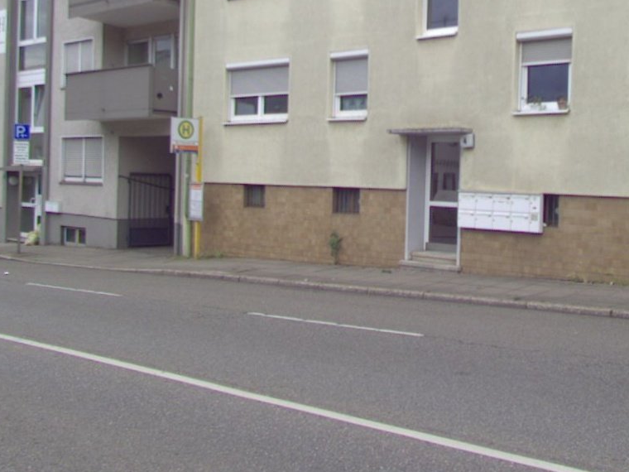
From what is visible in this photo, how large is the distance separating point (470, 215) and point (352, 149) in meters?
3.23

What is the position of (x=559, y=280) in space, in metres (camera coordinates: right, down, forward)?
(4.10, 0.72, 13.54)

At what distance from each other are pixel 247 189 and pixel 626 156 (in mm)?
9396

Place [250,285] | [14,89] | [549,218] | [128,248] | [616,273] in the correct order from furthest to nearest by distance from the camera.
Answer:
[14,89]
[128,248]
[250,285]
[549,218]
[616,273]

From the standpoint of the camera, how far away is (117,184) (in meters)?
23.2

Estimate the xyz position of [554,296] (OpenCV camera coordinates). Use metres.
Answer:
(3.66, 0.89, 12.39)

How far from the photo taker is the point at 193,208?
20.1 m

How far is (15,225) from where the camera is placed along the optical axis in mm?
28056

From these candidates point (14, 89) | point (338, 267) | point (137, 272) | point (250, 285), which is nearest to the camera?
point (250, 285)

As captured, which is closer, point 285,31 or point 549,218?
point 549,218

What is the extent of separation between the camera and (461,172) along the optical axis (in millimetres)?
14812

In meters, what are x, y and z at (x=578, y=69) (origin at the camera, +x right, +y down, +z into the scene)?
(4.33, -2.64, 13.06)

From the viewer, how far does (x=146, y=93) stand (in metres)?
20.3

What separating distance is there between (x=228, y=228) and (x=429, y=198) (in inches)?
225

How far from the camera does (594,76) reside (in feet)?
42.2

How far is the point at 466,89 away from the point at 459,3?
5.04ft

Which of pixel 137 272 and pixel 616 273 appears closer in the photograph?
pixel 616 273

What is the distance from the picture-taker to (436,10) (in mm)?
16777

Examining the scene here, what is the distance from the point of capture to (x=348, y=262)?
1698 centimetres

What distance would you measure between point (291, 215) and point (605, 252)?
7.37 meters

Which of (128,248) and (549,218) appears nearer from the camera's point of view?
(549,218)

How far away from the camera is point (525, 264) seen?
14.0 m

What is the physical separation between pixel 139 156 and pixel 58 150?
11.1ft
